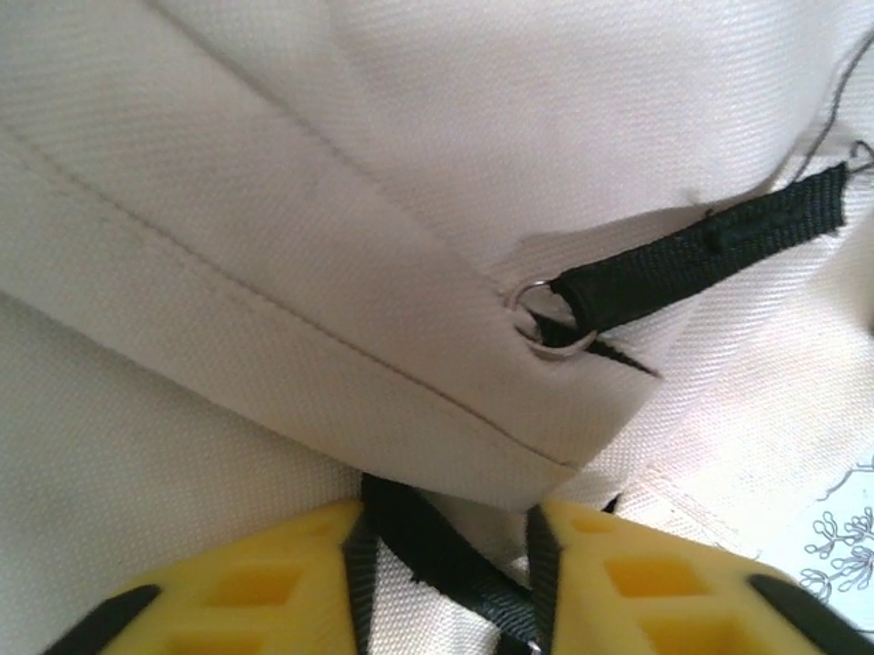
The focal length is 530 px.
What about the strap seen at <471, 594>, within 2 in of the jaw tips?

yes

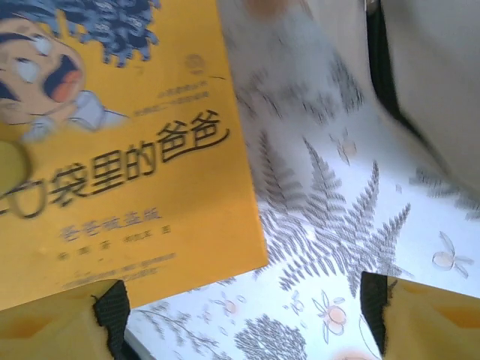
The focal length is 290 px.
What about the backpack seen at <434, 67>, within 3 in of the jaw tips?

no

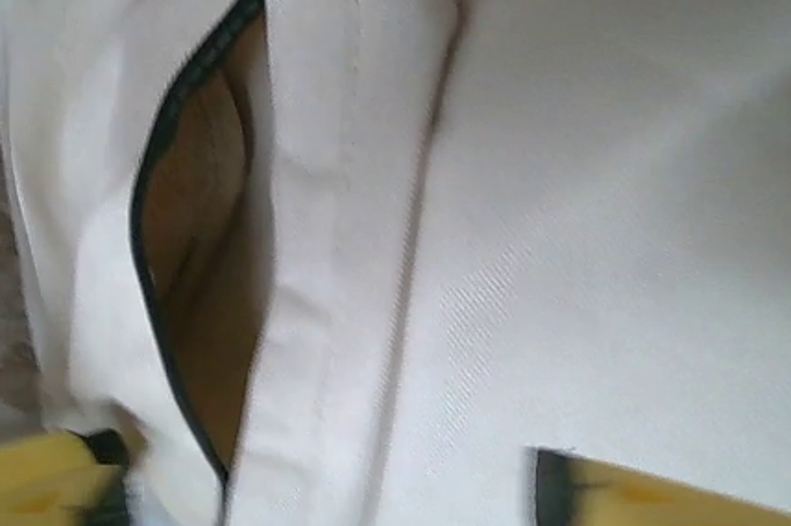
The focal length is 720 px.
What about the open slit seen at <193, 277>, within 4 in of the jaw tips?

no

